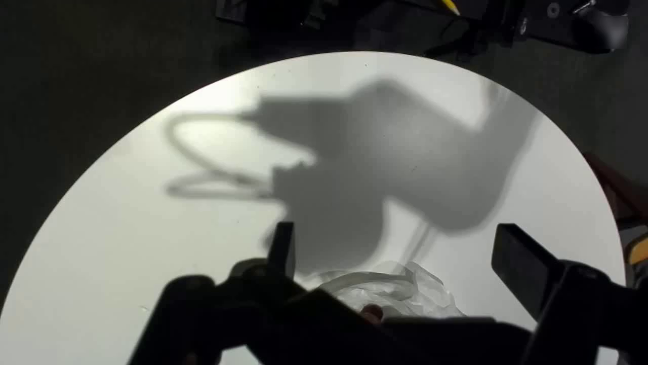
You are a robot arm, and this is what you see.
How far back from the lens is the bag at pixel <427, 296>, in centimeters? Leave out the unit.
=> 51.6
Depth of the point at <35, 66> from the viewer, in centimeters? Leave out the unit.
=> 118.6
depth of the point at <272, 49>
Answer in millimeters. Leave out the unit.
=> 1298
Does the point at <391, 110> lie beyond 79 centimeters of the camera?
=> nope
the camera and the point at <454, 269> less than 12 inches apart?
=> nope
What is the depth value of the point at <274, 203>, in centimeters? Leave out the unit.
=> 49.4
